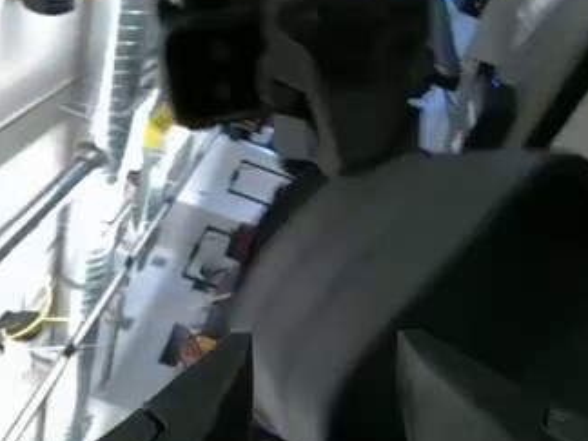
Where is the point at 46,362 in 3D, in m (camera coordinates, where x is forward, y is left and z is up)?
(3.829, 1.672, -0.954)

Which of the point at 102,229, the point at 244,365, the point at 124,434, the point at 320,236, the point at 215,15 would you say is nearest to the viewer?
the point at 124,434

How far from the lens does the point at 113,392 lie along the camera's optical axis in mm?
4300

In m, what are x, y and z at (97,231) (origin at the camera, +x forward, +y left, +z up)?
(3.984, 1.361, -0.077)

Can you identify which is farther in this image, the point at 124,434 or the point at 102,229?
the point at 102,229

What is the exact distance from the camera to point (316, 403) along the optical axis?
0.400 feet

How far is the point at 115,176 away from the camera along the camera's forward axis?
402.7 cm

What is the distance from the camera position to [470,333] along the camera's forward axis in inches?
4.96

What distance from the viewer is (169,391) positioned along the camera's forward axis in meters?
0.076

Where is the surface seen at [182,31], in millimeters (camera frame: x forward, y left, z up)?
(252, 48, 80)

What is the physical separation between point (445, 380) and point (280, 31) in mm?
165

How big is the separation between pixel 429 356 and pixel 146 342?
4.510 meters

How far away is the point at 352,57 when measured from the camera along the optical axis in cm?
21.4

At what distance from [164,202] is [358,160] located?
4.458 metres

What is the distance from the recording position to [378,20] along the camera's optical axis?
21.6 cm

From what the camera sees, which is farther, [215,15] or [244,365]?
[215,15]

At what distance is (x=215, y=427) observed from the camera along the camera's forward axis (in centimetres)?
7.1

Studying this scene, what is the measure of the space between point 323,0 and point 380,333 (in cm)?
14.1

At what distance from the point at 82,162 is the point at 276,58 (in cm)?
397.4

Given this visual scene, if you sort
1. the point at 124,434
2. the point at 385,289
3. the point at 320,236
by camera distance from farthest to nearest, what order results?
the point at 320,236, the point at 385,289, the point at 124,434

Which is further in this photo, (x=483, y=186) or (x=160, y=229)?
(x=160, y=229)

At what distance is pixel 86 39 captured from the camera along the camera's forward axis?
3.614 m

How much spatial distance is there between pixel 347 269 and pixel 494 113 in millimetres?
857
